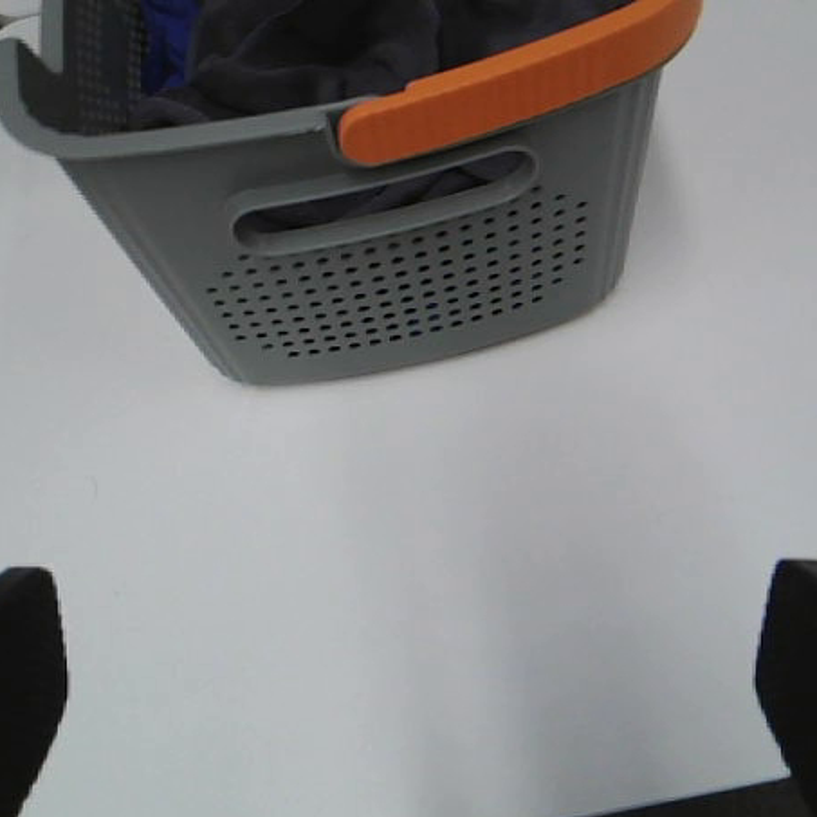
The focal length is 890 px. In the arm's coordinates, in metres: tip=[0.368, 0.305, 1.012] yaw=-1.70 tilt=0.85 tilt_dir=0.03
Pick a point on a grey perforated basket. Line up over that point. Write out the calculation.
Grey perforated basket: pixel (484, 266)
Going straight down, the gripper lands at: (518, 780)
Gap right in the image: about -0.001 m
Gap up in the image: about 0.206 m
Image right, in the arm's axes = (cos(yaw), sin(yaw)) = (cos(-1.70), sin(-1.70)) = (-0.129, -0.992)
Image up, in the arm's axes = (-sin(yaw), cos(yaw)) = (0.992, -0.129)
Move = gap right * image right + gap up * image up = -0.001 * (-0.129, -0.992) + 0.206 * (0.992, -0.129) = (0.204, -0.026) m
Target = tip + move = (0.368, 0.305) + (0.204, -0.026) = (0.572, 0.279) m
Distance to move = sqrt(0.204^2 + (-0.026)^2) = 0.206 m
Lined up before moving (within 0.02 m)? 0.206 >= 0.02, so no
